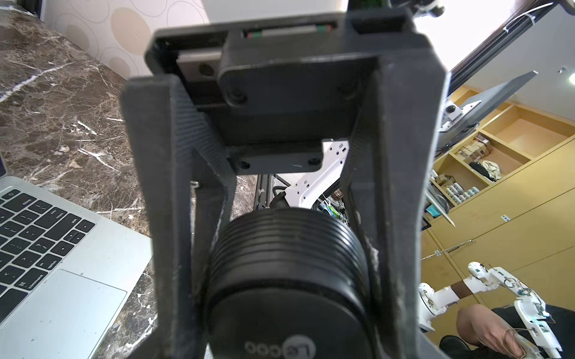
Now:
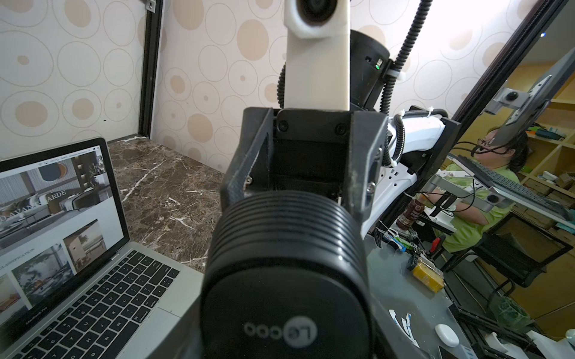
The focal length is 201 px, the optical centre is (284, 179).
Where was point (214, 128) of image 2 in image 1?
hidden
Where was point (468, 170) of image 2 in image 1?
hidden
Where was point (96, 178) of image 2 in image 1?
out of view
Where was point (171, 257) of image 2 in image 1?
[81, 204]
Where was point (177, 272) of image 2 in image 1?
[91, 225]
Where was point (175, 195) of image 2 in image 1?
[88, 120]
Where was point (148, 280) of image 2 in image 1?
[42, 233]
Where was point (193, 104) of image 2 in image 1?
out of view
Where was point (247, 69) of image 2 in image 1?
out of view
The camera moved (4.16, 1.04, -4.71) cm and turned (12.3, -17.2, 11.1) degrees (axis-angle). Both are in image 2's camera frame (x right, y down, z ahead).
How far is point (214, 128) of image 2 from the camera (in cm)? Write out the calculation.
In image 1: hidden, so can't triangulate
Depth ≈ 78.1 cm
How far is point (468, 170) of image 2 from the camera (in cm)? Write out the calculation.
In image 1: hidden, so can't triangulate
Depth ≈ 55.9 cm
